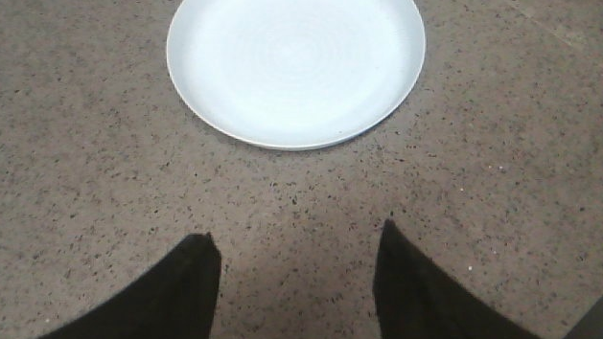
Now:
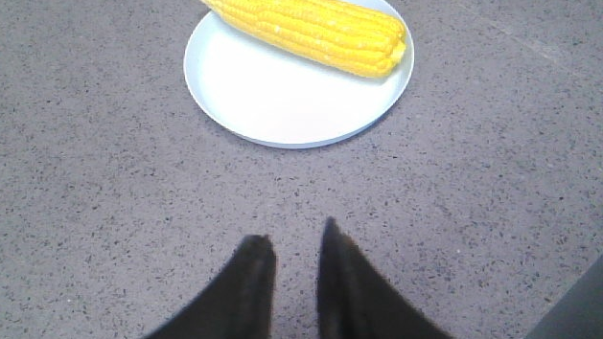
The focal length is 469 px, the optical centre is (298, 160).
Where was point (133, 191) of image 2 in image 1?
[114, 197]
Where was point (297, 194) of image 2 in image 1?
[295, 202]
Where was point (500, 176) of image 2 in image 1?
[517, 183]
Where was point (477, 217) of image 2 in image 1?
[491, 230]
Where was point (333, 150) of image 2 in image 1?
[334, 152]
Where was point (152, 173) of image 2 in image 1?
[135, 177]
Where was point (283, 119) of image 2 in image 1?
[278, 115]
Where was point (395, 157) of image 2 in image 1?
[402, 160]
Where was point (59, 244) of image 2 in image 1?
[34, 259]
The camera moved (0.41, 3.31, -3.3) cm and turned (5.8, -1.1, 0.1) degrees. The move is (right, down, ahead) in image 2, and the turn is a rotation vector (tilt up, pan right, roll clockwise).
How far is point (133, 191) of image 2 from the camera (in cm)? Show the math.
Match in image 1: (114, 197)
Lens distortion: small
Without the rotation = (114, 197) rotated by (-5.8, 1.1, -0.1) degrees = (122, 245)
Shift in y = 245 − 191 = 54 px
Pixels from centre = 245 − 160 = 85 px
Depth = (focal length × move down − pixels from centre × move ahead) ÷ shift = (469 × 3.31 − 85 × (-3.3)) ÷ 54 = (1552.39 − (-280.5)) ÷ 54 = 1832.89 ÷ 54 = 33.9 cm
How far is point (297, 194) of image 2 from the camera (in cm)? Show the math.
Match in image 1: (295, 202)
Lens distortion: small
Without the rotation = (295, 202) rotated by (-5.8, 1.1, -0.1) degrees = (304, 250)
Shift in y = 250 − 194 = 56 px
Pixels from centre = 250 − 160 = 90 px
Depth = (focal length × move down − pixels from centre × move ahead) ÷ shift = (469 × 3.31 − 90 × (-3.3)) ÷ 56 = (1552.39 − (-297)) ÷ 56 = 1849.39 ÷ 56 = 33.0 cm
